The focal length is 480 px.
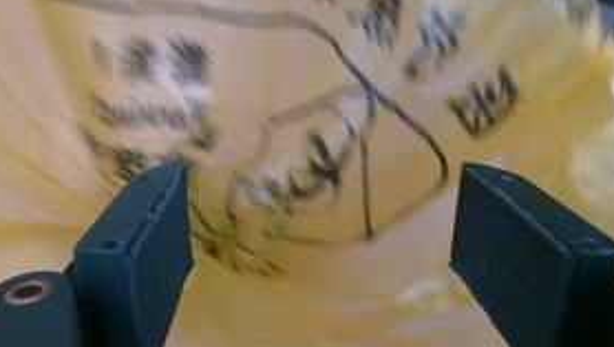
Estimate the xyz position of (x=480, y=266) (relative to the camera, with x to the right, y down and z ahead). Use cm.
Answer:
(3.3, 1.8, 9.3)

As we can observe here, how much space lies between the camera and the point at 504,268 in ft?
0.28

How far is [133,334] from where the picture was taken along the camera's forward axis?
0.222ft

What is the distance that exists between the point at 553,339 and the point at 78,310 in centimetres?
6.9

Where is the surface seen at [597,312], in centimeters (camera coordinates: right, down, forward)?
(4.2, 2.0, 7.1)

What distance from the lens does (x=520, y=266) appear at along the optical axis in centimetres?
8.1

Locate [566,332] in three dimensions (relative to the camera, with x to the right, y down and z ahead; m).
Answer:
(0.038, 0.023, 0.072)

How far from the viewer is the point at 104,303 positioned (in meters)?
0.07

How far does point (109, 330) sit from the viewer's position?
0.07m

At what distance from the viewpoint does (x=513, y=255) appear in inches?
3.26

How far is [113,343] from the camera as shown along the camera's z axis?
0.07 metres

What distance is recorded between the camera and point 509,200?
0.282 ft

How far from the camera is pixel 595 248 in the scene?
0.228 ft
